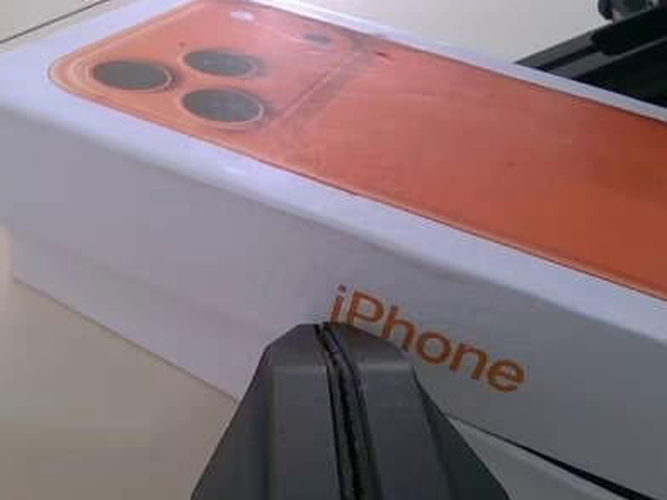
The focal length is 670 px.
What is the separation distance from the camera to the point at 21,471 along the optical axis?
107 mm

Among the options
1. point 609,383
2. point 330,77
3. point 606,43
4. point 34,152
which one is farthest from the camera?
point 606,43

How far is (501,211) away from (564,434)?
0.03 metres

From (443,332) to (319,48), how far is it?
8.2 centimetres

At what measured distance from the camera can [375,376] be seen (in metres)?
0.08

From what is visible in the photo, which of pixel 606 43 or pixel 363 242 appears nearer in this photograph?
pixel 363 242

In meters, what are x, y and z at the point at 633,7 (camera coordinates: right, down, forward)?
(0.081, -0.066, 0.195)

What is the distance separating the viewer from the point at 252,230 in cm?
10.0

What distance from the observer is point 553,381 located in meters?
0.09

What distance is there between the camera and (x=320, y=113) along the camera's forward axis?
123mm

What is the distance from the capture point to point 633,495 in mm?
101

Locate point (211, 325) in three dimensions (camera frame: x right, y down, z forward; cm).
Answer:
(-2.2, 1.4, 12.1)

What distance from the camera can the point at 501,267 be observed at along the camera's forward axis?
9.2 cm

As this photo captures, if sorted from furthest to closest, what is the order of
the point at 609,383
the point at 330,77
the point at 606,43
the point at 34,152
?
the point at 606,43, the point at 330,77, the point at 34,152, the point at 609,383

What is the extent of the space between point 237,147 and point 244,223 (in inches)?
0.56

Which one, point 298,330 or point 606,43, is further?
point 606,43

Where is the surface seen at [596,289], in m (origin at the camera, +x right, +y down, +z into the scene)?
(0.034, 0.005, 0.092)

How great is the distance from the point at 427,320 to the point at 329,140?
3.7cm

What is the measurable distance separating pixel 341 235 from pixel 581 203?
42 millimetres

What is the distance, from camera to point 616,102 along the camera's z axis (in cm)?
15.0

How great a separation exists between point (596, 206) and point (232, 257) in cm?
5.8

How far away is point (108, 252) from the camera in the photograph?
116mm

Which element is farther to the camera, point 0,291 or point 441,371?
point 0,291
